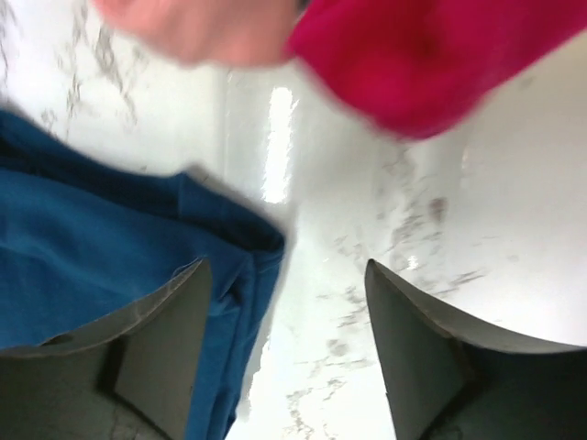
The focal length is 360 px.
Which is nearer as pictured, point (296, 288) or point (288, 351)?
point (296, 288)

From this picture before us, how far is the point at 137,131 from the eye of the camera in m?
0.204

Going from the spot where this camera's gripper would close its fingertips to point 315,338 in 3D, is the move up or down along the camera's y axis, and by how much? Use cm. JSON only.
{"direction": "down", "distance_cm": 5.3}

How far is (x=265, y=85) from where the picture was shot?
0.172m

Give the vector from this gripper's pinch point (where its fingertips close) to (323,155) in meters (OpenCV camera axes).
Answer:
(0.017, -0.053, 0.028)

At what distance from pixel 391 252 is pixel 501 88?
0.290ft

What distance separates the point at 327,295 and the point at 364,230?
1.89 inches

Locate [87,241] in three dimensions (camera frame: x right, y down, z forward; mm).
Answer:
(-111, 11, 193)

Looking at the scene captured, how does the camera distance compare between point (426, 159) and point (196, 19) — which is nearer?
point (196, 19)

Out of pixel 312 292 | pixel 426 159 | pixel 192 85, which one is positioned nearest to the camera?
pixel 426 159

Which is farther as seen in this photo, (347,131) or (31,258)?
(31,258)

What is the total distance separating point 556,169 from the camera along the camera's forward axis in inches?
5.87

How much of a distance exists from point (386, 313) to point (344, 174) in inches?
3.16

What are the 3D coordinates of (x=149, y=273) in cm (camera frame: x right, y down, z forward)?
(-7.2, 2.7, 18.2)

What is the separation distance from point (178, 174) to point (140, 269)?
5.8 cm

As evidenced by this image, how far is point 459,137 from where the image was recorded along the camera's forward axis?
0.156 m

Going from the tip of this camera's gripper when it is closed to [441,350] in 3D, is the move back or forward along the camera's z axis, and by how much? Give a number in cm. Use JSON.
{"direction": "back", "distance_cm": 7.3}

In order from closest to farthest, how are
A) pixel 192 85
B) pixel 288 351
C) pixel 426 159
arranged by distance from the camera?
pixel 426 159 → pixel 192 85 → pixel 288 351

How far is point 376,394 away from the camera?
0.747 ft

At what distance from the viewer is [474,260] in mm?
175

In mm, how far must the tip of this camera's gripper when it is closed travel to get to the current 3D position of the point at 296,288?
68

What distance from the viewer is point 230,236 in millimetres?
197

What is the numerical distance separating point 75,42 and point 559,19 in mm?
220

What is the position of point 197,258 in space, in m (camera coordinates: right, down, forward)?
(-0.047, 0.019, 0.178)

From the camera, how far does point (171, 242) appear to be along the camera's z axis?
184mm

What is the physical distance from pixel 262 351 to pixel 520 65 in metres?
0.222

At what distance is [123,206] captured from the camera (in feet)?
0.665
